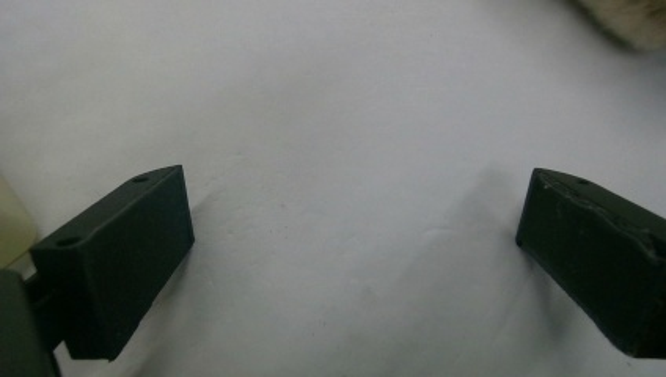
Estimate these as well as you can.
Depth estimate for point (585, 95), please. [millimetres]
about 123 millimetres
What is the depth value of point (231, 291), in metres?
about 0.091 metres
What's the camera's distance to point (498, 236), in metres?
about 0.100 metres
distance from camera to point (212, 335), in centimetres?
about 8.7 centimetres
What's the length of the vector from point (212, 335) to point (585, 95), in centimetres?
about 14.6 centimetres
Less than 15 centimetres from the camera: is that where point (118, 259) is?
yep
